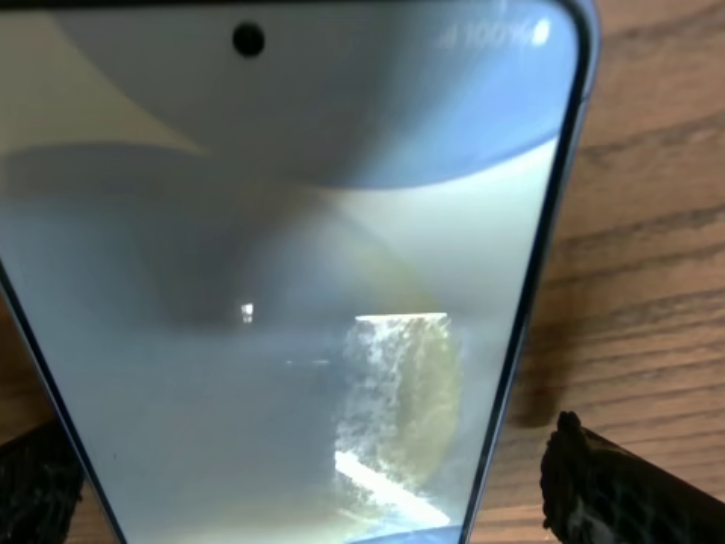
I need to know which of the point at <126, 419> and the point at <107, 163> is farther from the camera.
the point at <126, 419>
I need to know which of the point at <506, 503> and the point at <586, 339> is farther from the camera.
the point at <506, 503>
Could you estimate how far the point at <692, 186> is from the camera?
7.7cm
